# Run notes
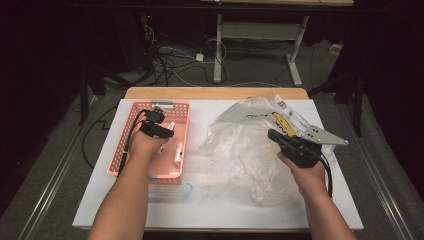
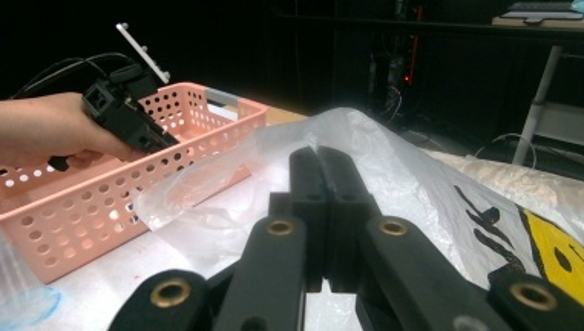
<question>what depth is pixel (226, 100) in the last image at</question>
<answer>It's 46.2 cm away.</answer>
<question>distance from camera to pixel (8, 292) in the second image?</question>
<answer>Its depth is about 28.8 cm.</answer>
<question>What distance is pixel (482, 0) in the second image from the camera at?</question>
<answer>I'd say 158.2 cm.</answer>
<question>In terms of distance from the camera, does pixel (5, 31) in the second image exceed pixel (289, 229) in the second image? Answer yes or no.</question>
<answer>Yes.</answer>
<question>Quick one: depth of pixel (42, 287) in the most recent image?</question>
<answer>About 29.0 cm from the camera.</answer>
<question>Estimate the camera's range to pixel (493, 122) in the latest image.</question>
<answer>Pixel (493, 122) in the latest image sits about 159.4 cm away.</answer>
